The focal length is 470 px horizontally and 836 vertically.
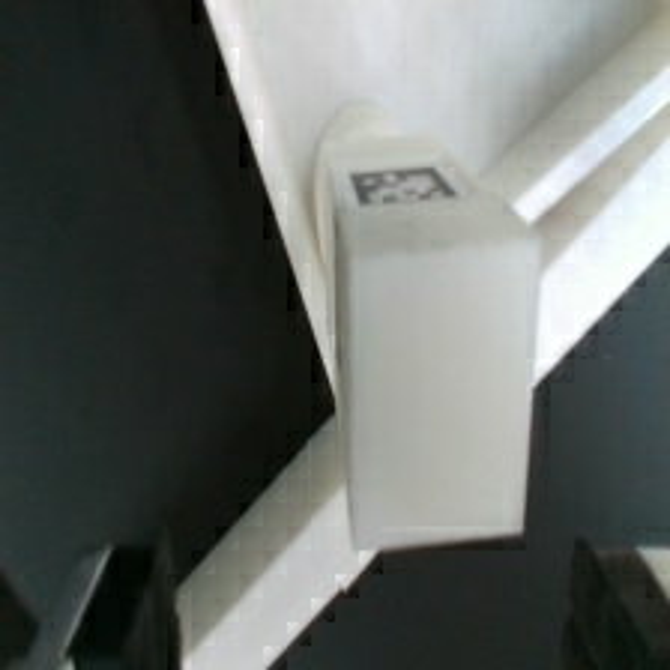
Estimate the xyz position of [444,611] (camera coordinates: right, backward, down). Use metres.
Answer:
(0.047, -0.214, 0.072)

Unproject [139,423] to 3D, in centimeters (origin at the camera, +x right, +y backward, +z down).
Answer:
(-7.6, -17.9, 2.0)

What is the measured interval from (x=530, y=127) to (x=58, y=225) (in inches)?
6.43

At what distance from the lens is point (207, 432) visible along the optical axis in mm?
182

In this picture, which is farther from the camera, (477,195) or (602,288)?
(602,288)

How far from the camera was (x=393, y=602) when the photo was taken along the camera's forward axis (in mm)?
210

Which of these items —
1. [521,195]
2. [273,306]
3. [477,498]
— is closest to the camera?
[477,498]

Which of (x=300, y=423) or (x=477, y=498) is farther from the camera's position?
(x=300, y=423)

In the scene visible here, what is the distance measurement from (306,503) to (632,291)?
0.447 feet

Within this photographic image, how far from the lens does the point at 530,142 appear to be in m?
0.167

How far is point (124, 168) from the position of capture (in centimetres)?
15.7

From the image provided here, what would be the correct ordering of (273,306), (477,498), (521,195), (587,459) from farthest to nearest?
(587,459) → (273,306) → (521,195) → (477,498)

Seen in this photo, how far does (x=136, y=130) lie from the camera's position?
0.155 metres

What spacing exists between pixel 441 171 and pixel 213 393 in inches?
4.28

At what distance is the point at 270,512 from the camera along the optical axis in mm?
181

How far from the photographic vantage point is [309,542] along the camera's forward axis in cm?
16.5

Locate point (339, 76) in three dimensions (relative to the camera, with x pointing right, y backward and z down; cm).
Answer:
(0.0, -15.5, -4.7)

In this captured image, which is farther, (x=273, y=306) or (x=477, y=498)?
(x=273, y=306)

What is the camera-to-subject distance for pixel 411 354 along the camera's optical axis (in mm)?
73

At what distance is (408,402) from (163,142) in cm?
11.5

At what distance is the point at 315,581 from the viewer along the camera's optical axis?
16.8 centimetres

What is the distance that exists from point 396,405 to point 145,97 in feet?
0.384

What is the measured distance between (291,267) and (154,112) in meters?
0.054
